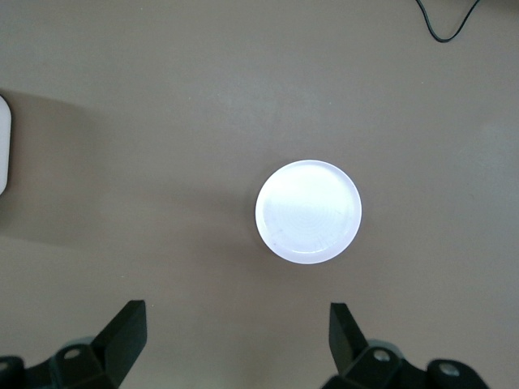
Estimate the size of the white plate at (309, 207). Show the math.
Actual size ≈ 18.5 cm
Edges: (255, 212), (361, 212)
Size in pixels = 361 - 255 = 106 px
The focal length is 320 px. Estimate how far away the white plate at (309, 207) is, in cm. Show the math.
Depth = focal length * actual size / size in pixels = 320 * 18.5 / 106 = 55.8 cm
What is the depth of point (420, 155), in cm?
54.7
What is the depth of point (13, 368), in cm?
9.8
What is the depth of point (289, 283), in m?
0.581
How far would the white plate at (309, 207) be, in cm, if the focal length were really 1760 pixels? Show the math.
Depth = focal length * actual size / size in pixels = 1760 * 18.5 / 106 = 307.2 cm
